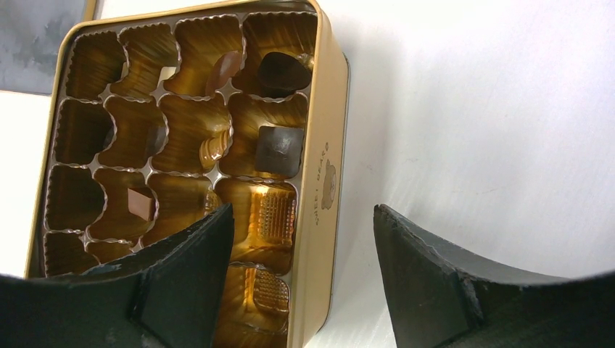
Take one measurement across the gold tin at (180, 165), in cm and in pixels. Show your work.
Actual size ≈ 18.1 cm
Edge pixels: (45, 153), (339, 180)
Size in pixels = sqrt((339 - 45)^2 + (180 - 153)^2) = 295 px
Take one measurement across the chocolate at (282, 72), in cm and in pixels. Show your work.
Actual size ≈ 2.6 cm
Edge pixels: (260, 83), (301, 63)
Size in pixels = sqrt((301 - 260)^2 + (83 - 63)^2) = 46 px
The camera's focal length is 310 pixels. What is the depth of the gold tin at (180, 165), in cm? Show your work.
Depth = focal length * actual size / size in pixels = 310 * 18.1 / 295 = 19.0 cm
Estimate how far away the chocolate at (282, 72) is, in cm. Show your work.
Depth = focal length * actual size / size in pixels = 310 * 2.6 / 46 = 17.5 cm
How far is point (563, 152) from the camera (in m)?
0.148
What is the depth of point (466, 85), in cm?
16.6
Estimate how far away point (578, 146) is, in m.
0.146
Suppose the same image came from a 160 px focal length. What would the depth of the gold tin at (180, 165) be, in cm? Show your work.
Depth = focal length * actual size / size in pixels = 160 * 18.1 / 295 = 9.8 cm
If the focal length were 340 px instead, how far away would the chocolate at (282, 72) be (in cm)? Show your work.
Depth = focal length * actual size / size in pixels = 340 * 2.6 / 46 = 19.2 cm
